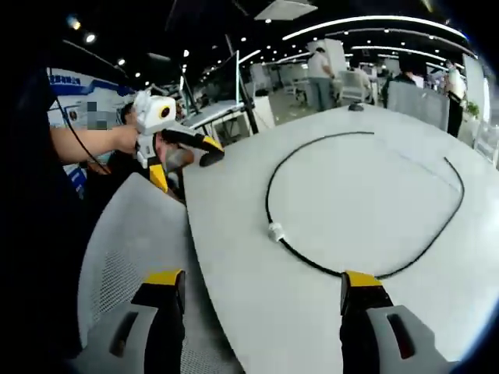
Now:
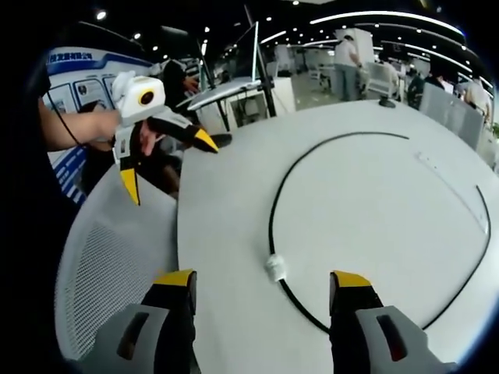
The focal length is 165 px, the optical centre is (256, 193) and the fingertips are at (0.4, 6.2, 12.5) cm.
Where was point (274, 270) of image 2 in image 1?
[274, 233]
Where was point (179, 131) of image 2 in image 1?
[189, 138]
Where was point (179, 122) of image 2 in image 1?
[188, 132]
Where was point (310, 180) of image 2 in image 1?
[295, 176]
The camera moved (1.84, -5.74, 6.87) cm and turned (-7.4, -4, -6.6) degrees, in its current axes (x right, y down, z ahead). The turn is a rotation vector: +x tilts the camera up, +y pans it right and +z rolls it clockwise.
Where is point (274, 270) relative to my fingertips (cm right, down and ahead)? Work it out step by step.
In image 1: (274, 233)
Lens distortion: too large to triangulate
Depth: about 17.9 cm
Right of the camera: about 2.2 cm
Down from the camera: about 9.1 cm
Offset = (right, down, depth) - fingertips = (2.2, 9.1, 17.9) - (0.4, 6.2, 12.5) = (1.8, 2.9, 5.4) cm
Would the fingertips close on that exact spot? no
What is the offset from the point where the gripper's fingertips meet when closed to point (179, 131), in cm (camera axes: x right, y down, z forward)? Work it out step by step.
In image 1: (189, 138)
Lens distortion: large, but it has little effect on this depth
Without the rotation = (189, 138) rotated by (7.4, 4, 6.6) degrees = (207, 108)
Shift in x = 207 - 179 = 28 px
Pixels from centre = 207 - 256 = -49 px
Depth = (focal length * move right - pixels from centre * move ahead) / shift = (165 * 1.84 - (-49) * 6.87) / 28 = (303.6 - (-336.63)) / 28 = 640.23 / 28 = 22.9 cm
Right of the camera: about -12.3 cm
Down from the camera: about -10.0 cm
Offset = (right, down, depth) - fingertips = (-12.3, -10.0, 22.9) - (0.4, 6.2, 12.5) = (-12.7, -16.2, 10.4) cm
Would the fingertips close on that exact spot? no
